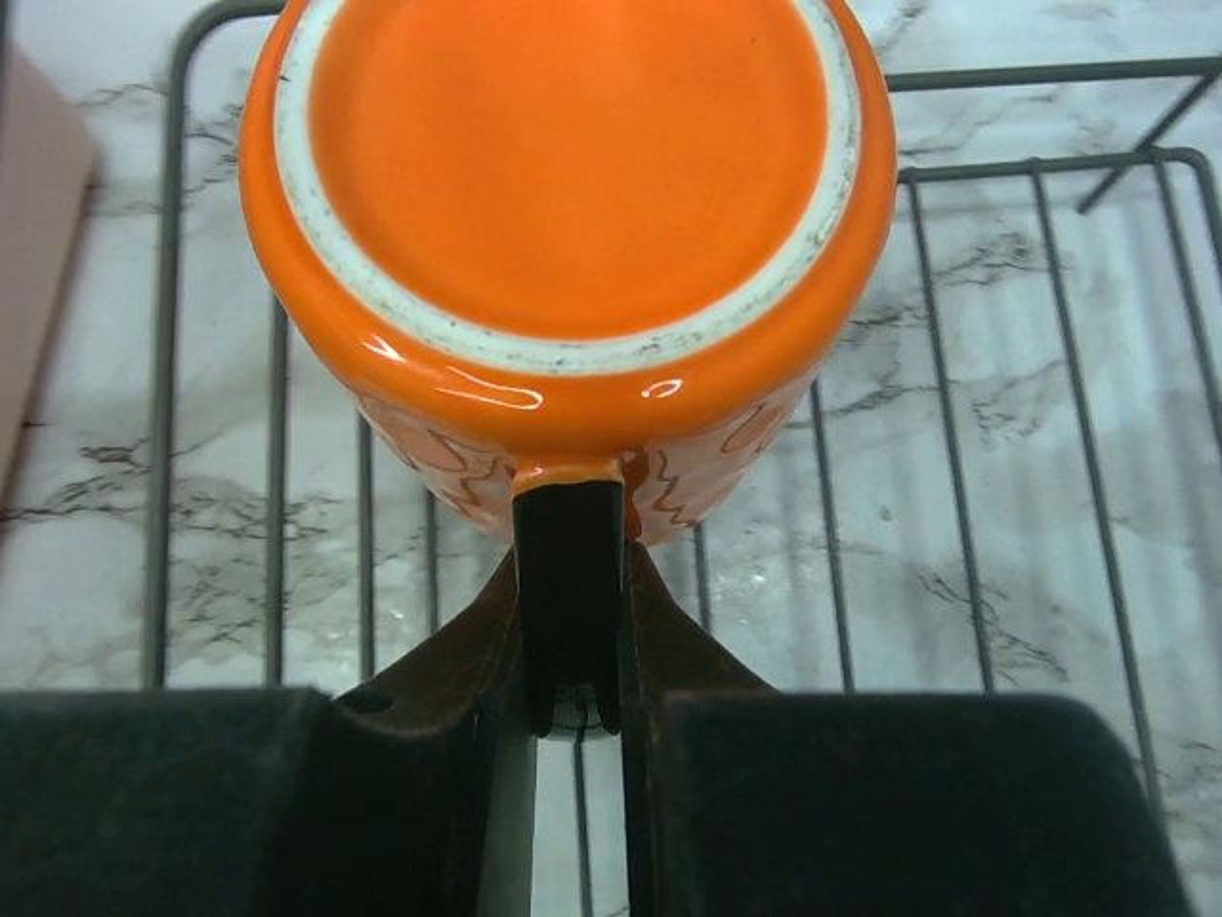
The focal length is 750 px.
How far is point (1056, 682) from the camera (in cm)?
18.4
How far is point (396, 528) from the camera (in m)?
0.194
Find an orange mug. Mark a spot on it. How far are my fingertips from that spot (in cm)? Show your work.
Where the fingertips would meet: pixel (585, 562), depth ≈ 14.9 cm
Orange mug: pixel (571, 249), depth ≈ 8.4 cm
Forward = object depth − fingertip depth = 8.4 − 14.9 = -6.5 cm
Right of the fingertips ≈ 0.1 cm
Down from the fingertips ≈ -4.4 cm
Total distance = √(forward² + right² + down²) = √((-6.5)² + 0.1² + (-4.4)²) = 7.8 cm
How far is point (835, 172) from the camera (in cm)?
8.6
